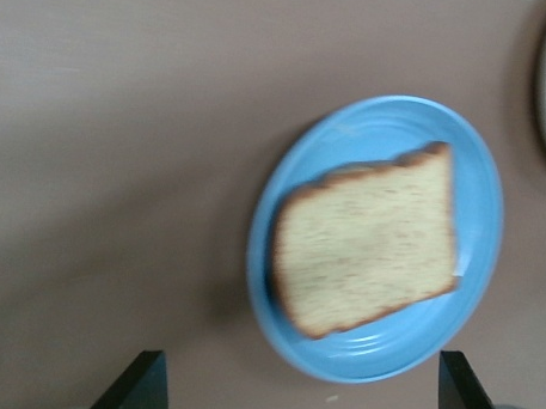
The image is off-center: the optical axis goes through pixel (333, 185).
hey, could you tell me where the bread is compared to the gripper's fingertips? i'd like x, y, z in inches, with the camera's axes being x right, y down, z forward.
(1.2, -0.8, 5.7)
